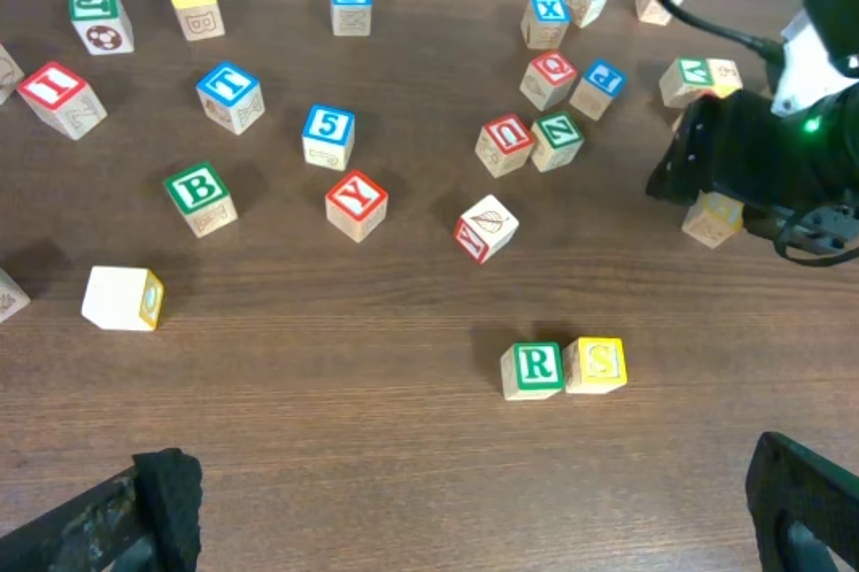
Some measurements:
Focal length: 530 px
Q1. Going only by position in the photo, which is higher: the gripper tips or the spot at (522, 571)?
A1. the gripper tips

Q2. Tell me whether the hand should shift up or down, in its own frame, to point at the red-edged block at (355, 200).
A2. down

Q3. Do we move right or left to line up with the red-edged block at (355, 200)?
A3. left

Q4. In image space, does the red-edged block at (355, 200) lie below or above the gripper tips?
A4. above

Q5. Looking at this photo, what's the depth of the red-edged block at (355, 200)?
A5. 345 millimetres

